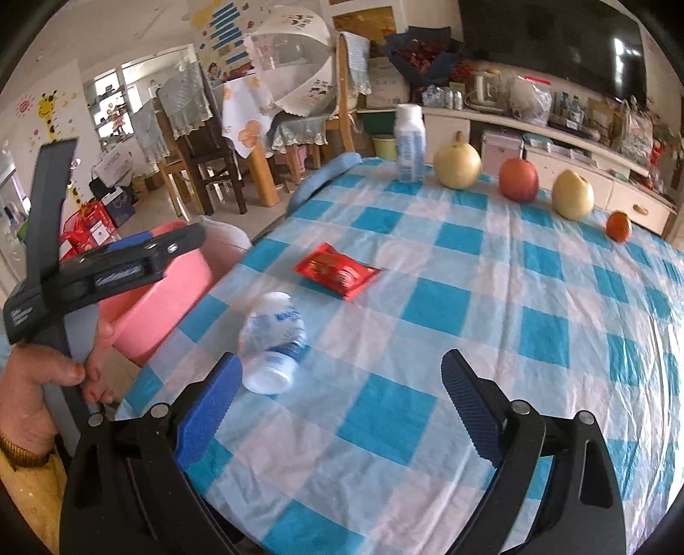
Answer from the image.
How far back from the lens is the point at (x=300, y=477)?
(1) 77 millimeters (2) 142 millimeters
(2)

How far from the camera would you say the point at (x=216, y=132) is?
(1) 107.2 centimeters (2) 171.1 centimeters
(1)

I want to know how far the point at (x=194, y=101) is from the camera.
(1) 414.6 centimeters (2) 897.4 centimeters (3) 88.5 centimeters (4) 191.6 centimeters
(3)

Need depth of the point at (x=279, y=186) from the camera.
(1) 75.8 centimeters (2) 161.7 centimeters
(2)

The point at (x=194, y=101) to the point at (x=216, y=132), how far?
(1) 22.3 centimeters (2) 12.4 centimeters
(1)

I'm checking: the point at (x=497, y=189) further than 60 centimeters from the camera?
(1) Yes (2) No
(2)

